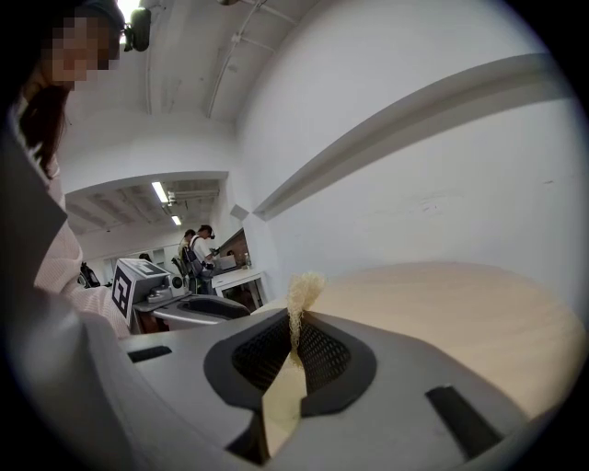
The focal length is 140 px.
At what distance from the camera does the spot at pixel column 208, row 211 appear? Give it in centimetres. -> 468.0 centimetres.
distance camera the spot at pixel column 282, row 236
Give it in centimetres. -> 141.5 centimetres.
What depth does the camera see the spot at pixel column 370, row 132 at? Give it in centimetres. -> 55.0 centimetres.
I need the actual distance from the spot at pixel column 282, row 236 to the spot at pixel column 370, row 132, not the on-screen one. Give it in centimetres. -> 113.5 centimetres.
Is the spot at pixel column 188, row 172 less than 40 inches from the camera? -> No.
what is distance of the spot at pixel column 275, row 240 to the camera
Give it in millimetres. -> 1551 millimetres.
